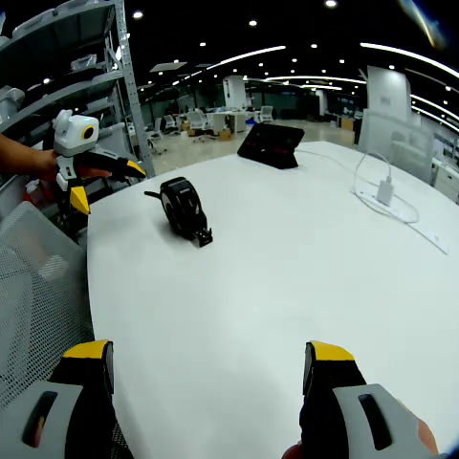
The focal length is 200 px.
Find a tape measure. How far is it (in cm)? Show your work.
Position in the image: (185, 207)
Opposite edges: (163, 182), (208, 242)
Size in the image = sqrt((208 - 163)^2 + (242 - 182)^2) = 75 px
Physical size: about 12.2 cm
Depth = focal length * physical size / size in the image = 200 * 12.2 / 75 = 32.5 cm
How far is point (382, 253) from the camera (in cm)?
22.5
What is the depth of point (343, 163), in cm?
55.4
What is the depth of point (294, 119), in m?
4.609
